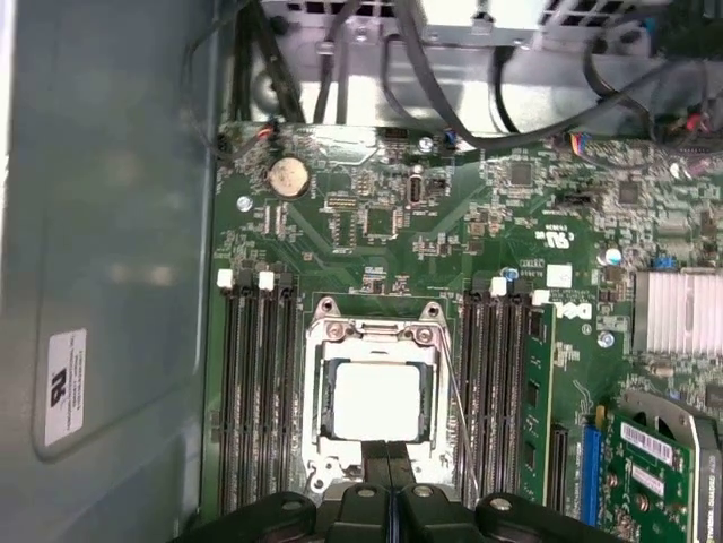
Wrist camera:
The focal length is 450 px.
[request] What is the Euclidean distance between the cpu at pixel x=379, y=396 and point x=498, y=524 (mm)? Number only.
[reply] 129
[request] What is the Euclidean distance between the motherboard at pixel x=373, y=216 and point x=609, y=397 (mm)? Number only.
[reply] 158
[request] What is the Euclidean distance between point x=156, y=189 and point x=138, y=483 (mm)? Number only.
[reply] 117
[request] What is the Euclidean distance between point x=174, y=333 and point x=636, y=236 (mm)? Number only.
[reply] 238
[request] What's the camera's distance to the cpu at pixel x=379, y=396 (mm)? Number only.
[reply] 227
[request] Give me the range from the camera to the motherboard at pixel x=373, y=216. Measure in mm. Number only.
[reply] 237
